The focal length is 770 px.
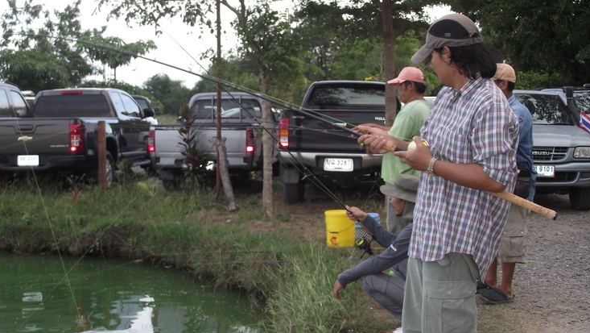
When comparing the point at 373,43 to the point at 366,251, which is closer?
the point at 366,251

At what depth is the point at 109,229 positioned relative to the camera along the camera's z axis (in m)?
9.63

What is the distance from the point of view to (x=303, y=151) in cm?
1051

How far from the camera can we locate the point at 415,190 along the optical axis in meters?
4.99

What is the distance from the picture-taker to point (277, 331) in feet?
19.4

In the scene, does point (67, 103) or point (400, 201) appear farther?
point (67, 103)

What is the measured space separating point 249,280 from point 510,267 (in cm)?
295

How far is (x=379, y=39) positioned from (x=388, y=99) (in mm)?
1849

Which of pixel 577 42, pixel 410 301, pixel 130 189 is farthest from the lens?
pixel 577 42

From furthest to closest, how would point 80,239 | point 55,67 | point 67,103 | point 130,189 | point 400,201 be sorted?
point 55,67 → point 67,103 → point 130,189 → point 80,239 → point 400,201

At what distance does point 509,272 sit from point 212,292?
3.44m

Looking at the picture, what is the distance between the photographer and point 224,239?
8718 mm

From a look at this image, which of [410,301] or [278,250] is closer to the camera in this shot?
[410,301]

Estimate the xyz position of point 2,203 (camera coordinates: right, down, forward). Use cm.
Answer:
(-389, 49, 1037)

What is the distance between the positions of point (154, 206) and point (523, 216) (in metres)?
5.76

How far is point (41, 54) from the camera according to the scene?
98.6 feet

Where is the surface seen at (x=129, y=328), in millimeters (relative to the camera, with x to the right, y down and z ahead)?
(-1552, 1515, 7229)

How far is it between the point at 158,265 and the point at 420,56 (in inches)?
259

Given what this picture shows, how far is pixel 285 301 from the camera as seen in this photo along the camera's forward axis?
6.27m

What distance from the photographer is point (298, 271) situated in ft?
22.4

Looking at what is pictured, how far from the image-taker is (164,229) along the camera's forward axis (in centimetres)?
932

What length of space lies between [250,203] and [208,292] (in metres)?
2.96

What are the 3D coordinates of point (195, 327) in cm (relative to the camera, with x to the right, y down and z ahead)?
(-94, 153, 733)
